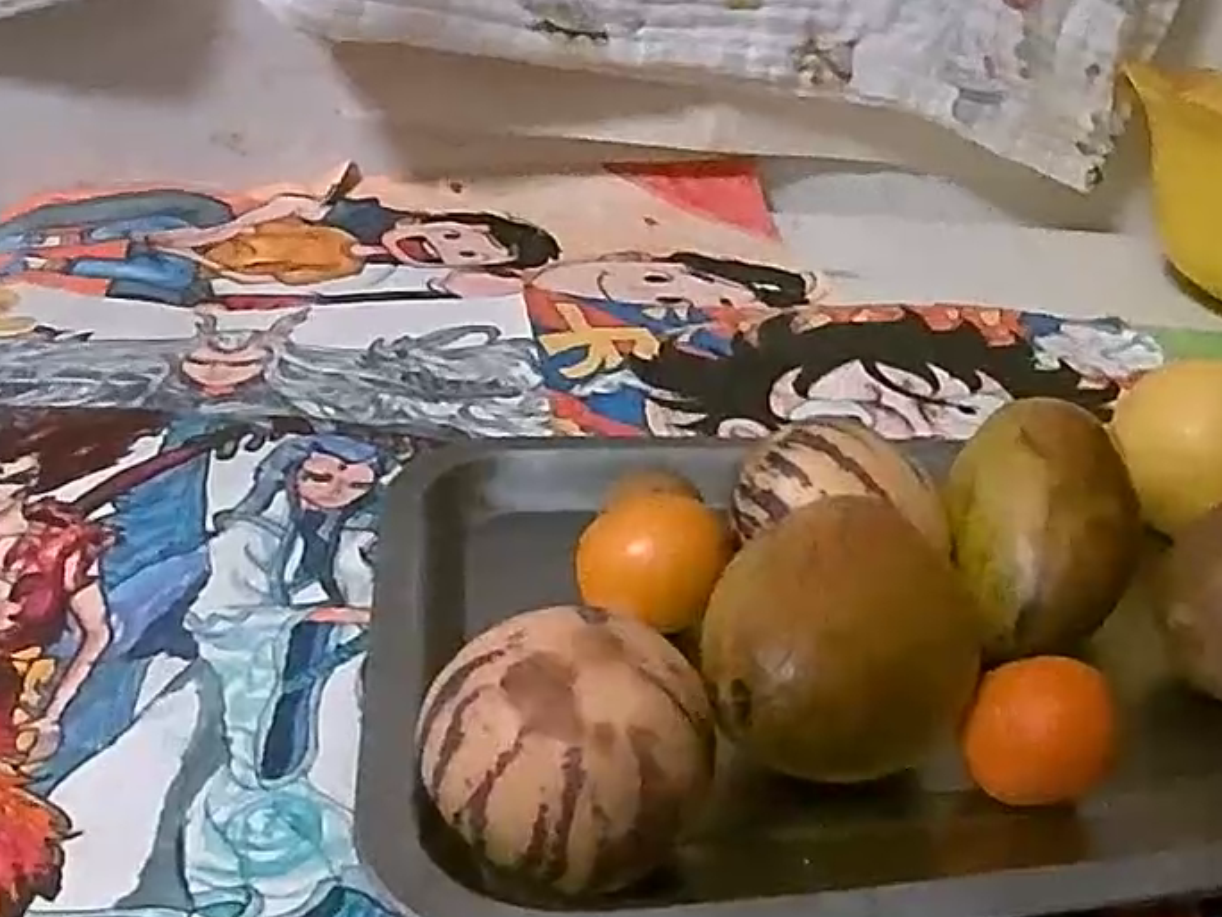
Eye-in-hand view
I'm about to grab the striped melon-like fruit at (567, 726). How wide is it? I need it in millimeters. Leave out the unit.
=> 49
Can you tell how far the brown round fruit at (835, 628) is from the camera? I need it in millimeters. Leave out the unit.
=> 231
What's the depth to the striped melon-like fruit at (567, 726)? I need it in millimeters. Leave out the unit.
=> 213
